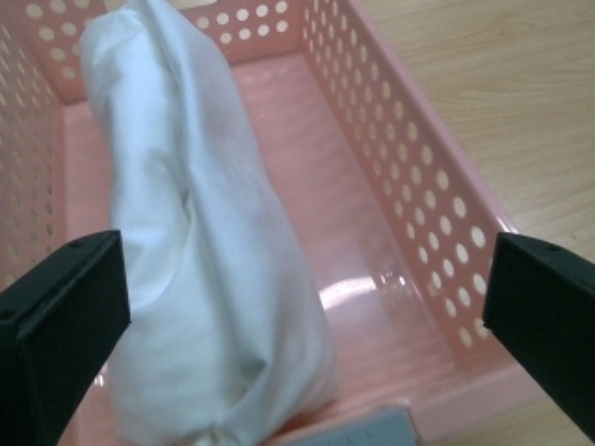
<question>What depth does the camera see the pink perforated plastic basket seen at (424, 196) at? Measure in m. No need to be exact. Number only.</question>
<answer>0.20</answer>
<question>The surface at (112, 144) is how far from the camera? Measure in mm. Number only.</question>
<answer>180</answer>
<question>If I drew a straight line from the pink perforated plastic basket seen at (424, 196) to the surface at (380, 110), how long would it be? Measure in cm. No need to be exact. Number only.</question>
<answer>6</answer>
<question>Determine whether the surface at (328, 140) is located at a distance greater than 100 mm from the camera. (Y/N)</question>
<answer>Y</answer>
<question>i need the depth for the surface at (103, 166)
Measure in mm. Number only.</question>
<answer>271</answer>
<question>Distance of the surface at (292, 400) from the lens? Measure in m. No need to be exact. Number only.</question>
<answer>0.14</answer>
